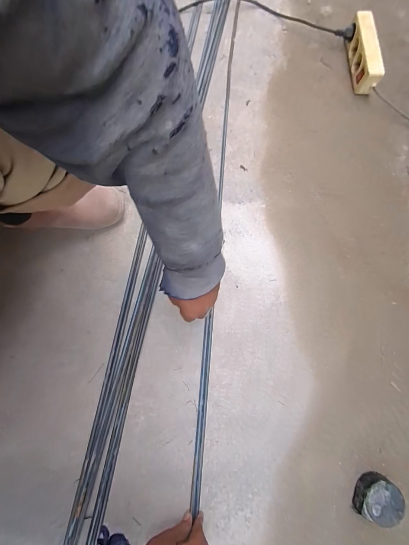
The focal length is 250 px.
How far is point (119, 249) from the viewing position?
0.517 m

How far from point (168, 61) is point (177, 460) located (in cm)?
54.3

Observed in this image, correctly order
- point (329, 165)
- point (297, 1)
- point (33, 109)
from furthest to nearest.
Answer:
1. point (297, 1)
2. point (329, 165)
3. point (33, 109)

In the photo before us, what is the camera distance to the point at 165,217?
24.6 centimetres

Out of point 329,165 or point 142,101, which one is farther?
point 329,165

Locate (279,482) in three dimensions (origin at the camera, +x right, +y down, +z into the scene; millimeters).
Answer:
(130, 362, 442)

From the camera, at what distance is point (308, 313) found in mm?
497

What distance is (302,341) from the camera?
0.484 m

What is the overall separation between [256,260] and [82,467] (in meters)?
0.482

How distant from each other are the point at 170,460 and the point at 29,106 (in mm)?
523

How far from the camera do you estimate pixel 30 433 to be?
449 mm

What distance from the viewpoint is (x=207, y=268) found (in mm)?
323

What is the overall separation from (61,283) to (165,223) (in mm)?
357

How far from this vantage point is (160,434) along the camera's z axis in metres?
0.455

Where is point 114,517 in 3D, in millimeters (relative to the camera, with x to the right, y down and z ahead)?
(-148, 405, 424)

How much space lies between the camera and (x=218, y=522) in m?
0.429

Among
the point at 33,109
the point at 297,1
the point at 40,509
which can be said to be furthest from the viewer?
the point at 297,1

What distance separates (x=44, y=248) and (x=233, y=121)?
1.631 feet

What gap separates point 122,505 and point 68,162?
0.537 metres

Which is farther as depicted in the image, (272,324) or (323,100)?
(323,100)

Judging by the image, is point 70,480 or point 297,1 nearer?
point 70,480

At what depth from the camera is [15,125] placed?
0.160 metres

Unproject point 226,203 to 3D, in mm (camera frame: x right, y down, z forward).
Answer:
(48, -149, 535)
